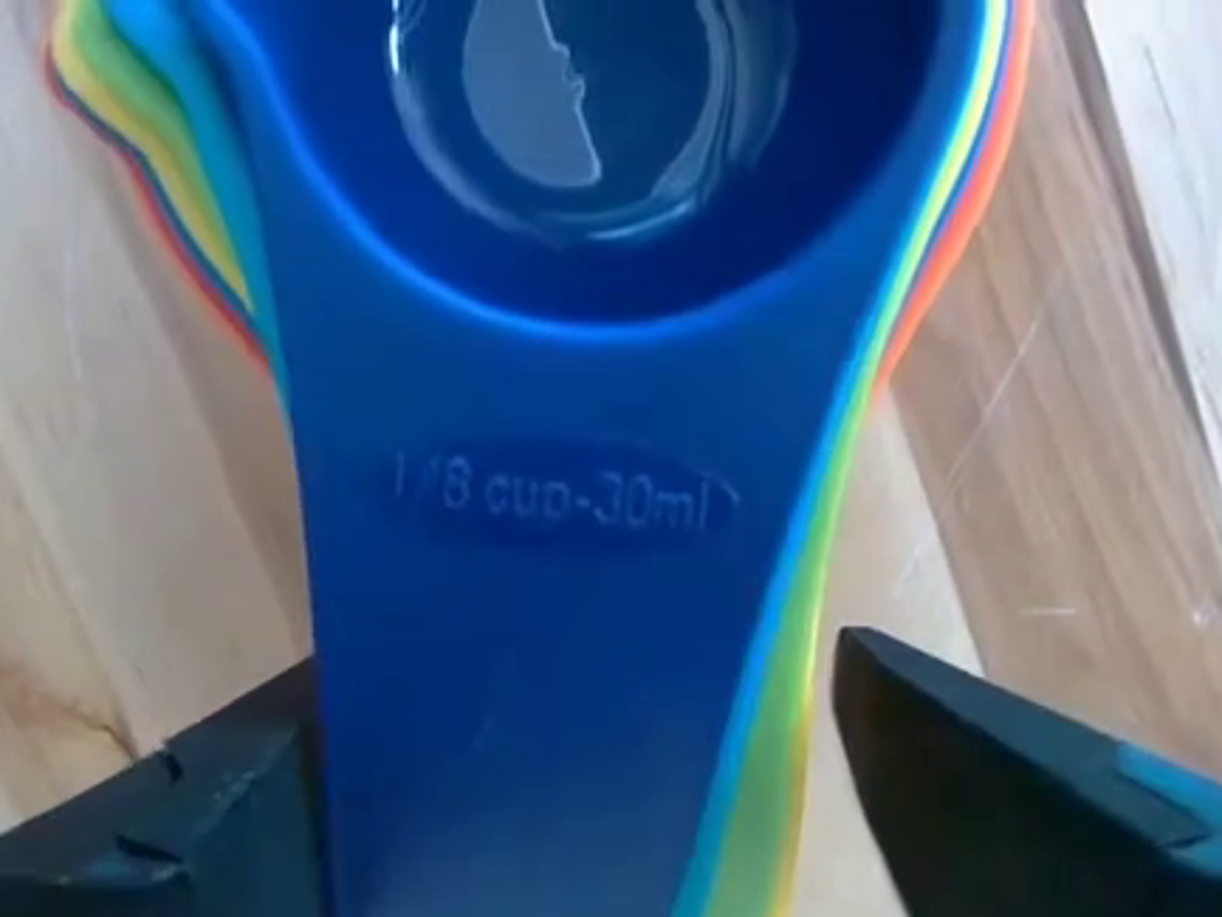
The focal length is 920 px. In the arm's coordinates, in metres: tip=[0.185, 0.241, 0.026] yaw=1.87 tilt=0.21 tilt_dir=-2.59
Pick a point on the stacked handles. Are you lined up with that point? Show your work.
Stacked handles: at (560, 703)
Spot straight below the gripper: (621, 665)
Gap right in the picture ≈ -0.006 m
Gap up in the picture ≈ 0.006 m (as if seen from straight overhead; perspective puts the point's pixel below the landing spot)
Picture right, in the arm's axes = (cos(yaw), sin(yaw)) = (cos(1.87), sin(1.87)) = (-0.295, 0.956)
Picture up, in the arm's axes = (-sin(yaw), cos(yaw)) = (-0.956, -0.295)
Move = gap right * picture right + gap up * picture up = -0.006 * (-0.295, 0.956) + 0.006 * (-0.956, -0.295) = (-0.004, -0.008) m
New position = tip + move = (0.185, 0.241) + (-0.004, -0.008) = (0.181, 0.233) m
Distance to move = sqrt((-0.004)^2 + (-0.008)^2) = 0.009 m
Lined up (within 0.02 m)? 0.009 < 0.02, so yes
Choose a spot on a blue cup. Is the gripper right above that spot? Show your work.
Blue cup: at (585, 170)
Spot straight below the gripper: (621, 665)
Gap right in the picture ≈ -0.005 m
Gap up in the picture ≈ 0.051 m
Picture right, in the arm's axes = (cos(yaw), sin(yaw)) = (cos(1.87), sin(1.87)) = (-0.295, 0.956)
Picture up, in the arm's axes = (-sin(yaw), cos(yaw)) = (-0.956, -0.295)
Move = gap right * picture right + gap up * picture up = -0.005 * (-0.295, 0.956) + 0.051 * (-0.956, -0.295) = (-0.047, -0.020) m
New position = tip + move = (0.185, 0.241) + (-0.047, -0.020) = (0.138, 0.221) m
Distance to move = sqrt((-0.047)^2 + (-0.020)^2) = 0.051 m
Lined up (within 0.02 m)? 0.051 >= 0.02, so no
